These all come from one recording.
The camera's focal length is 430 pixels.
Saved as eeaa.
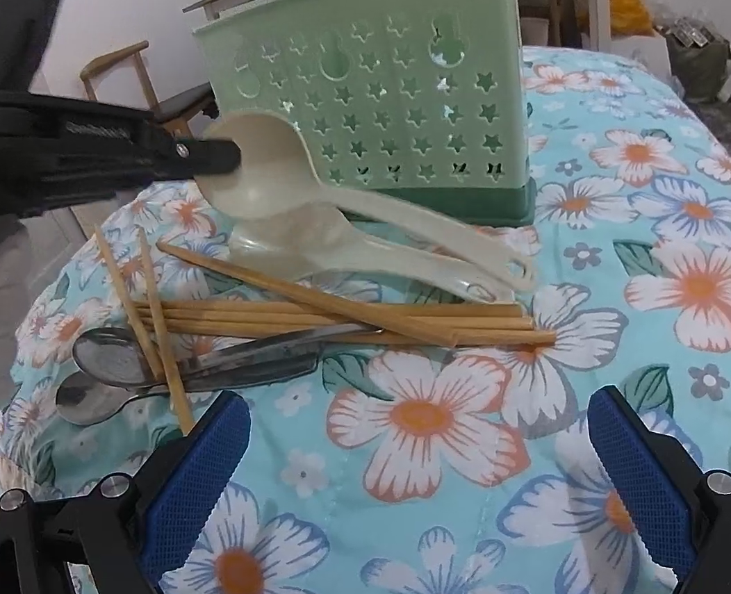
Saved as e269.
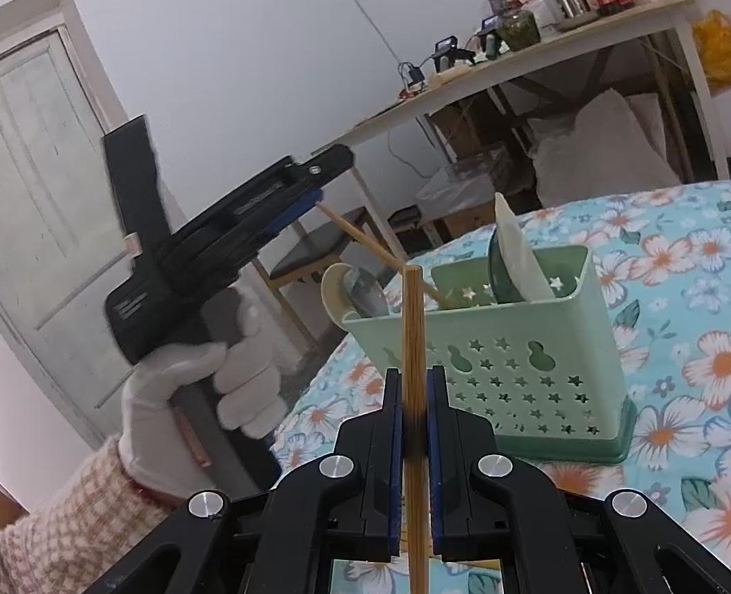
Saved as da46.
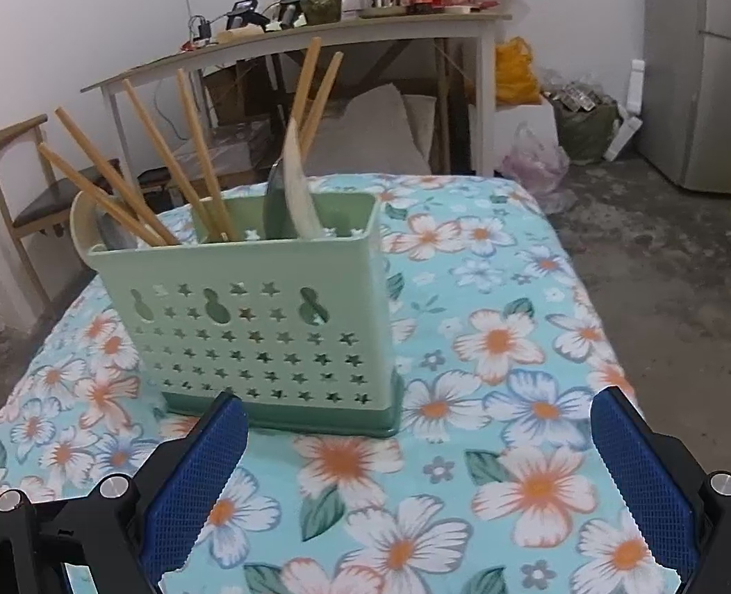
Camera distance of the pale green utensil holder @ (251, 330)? 23.1 cm
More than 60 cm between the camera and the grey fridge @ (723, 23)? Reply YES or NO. YES
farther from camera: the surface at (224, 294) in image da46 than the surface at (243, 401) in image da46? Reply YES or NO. NO
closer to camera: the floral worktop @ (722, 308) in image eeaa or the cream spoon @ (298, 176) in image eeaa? the floral worktop
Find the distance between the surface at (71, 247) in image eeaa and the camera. 147.2 cm
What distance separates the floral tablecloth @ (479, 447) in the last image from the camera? 23.8 cm
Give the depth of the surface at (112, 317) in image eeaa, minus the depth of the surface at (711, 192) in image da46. -118.4 cm
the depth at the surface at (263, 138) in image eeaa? 20.0 cm
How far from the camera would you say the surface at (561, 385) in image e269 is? 22.7 cm
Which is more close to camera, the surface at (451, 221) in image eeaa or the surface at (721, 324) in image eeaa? the surface at (721, 324) in image eeaa
